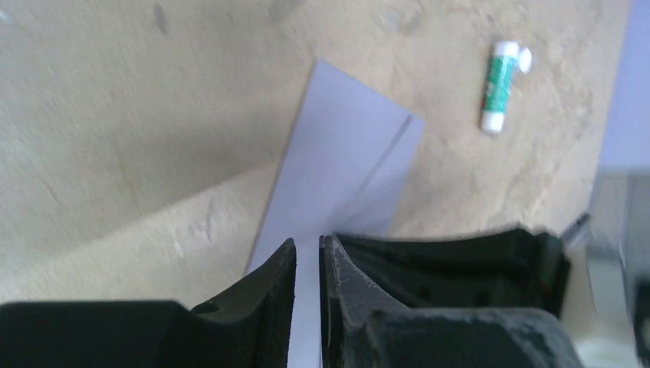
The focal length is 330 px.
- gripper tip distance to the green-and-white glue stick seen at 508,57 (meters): 0.26
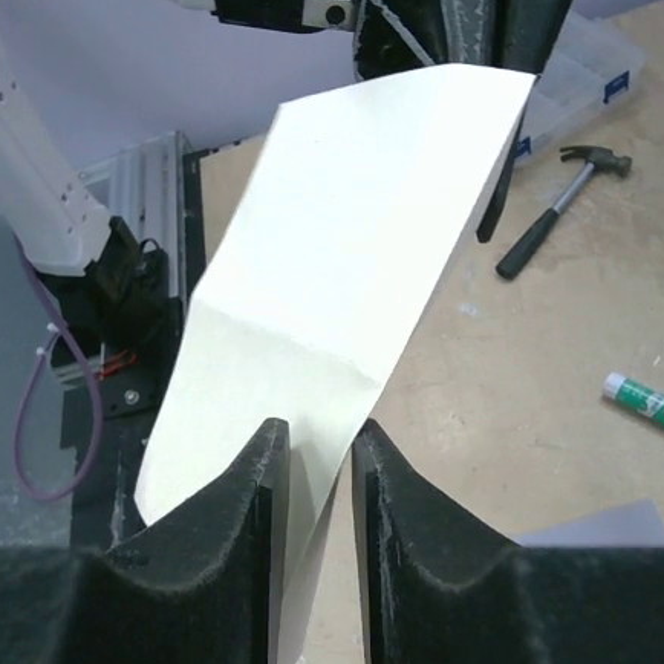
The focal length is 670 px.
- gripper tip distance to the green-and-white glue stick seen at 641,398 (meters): 0.42
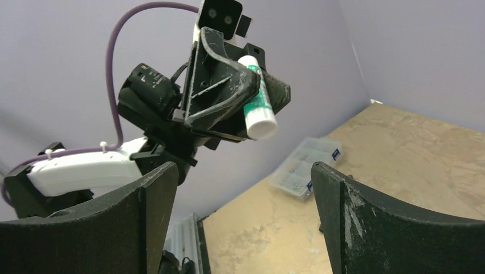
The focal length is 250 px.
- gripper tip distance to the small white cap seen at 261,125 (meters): 0.04
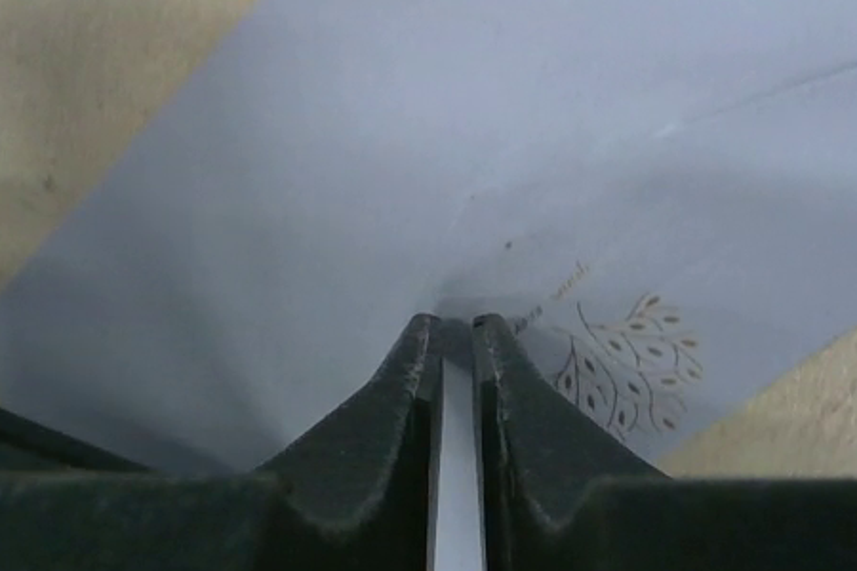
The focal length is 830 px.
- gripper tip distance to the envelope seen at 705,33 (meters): 0.07
